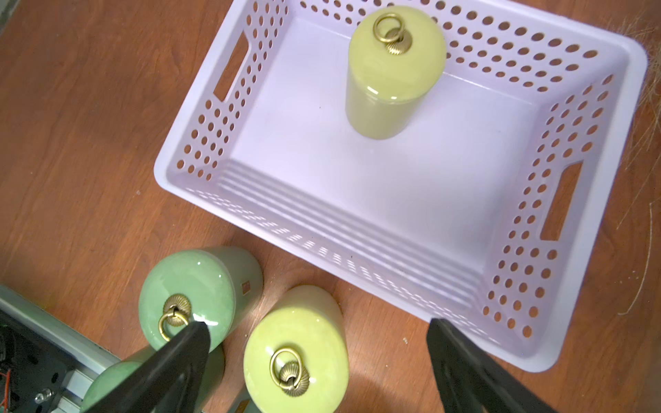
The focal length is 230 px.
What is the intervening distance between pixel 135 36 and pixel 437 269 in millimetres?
462

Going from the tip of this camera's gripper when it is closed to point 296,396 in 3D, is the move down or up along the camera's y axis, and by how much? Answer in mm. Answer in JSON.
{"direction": "down", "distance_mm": 74}

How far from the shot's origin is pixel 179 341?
81mm

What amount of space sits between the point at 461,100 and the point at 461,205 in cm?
11.4

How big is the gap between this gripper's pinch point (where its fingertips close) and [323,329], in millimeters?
80

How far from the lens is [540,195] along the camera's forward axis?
0.212 metres

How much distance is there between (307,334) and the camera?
16.6cm

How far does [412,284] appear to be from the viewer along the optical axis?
0.247m

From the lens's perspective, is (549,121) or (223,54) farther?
(549,121)

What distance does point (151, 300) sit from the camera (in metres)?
0.176

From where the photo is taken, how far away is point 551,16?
7.50 inches

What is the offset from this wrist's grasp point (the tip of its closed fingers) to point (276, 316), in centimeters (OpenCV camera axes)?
(-3.3, 2.7, 7.6)

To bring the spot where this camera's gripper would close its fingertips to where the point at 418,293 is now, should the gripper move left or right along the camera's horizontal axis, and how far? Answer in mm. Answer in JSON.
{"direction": "right", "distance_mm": 98}

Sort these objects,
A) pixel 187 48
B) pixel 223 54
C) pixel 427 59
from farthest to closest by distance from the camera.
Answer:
pixel 187 48
pixel 223 54
pixel 427 59

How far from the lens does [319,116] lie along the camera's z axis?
0.278 meters

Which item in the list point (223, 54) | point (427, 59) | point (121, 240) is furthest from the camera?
point (121, 240)

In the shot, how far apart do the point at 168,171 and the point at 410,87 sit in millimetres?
213

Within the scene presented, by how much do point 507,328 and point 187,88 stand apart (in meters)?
0.410

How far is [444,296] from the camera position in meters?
0.243

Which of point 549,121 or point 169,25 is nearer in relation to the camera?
point 549,121

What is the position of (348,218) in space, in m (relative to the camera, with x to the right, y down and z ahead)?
(0.031, 0.015, 0.262)

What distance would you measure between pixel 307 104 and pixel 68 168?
0.306 m

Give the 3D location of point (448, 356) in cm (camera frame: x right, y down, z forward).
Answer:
(4.7, 5.3, 8.6)

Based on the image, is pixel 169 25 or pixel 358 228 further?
pixel 169 25

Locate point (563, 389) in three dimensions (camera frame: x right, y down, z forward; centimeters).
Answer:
(23.9, 17.1, 22.8)

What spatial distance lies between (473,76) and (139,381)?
346 mm

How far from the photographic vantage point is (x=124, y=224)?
27.6 centimetres
